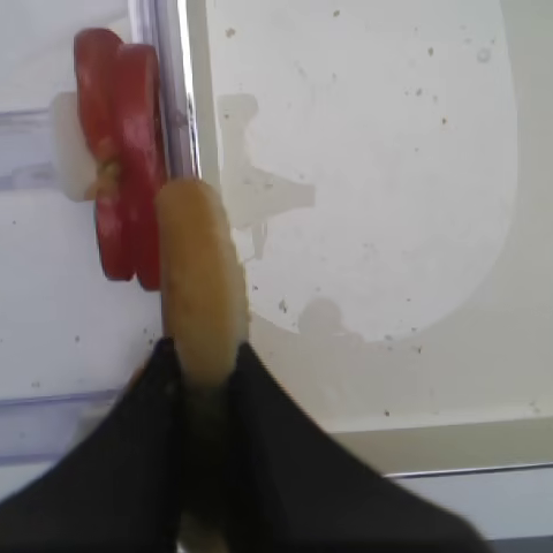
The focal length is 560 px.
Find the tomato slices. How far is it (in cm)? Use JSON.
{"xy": [119, 219], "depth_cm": 20.2}
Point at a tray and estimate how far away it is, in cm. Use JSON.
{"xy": [383, 379], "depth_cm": 27.5}
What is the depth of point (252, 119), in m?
0.250
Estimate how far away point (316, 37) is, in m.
0.241
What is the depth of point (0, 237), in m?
0.267
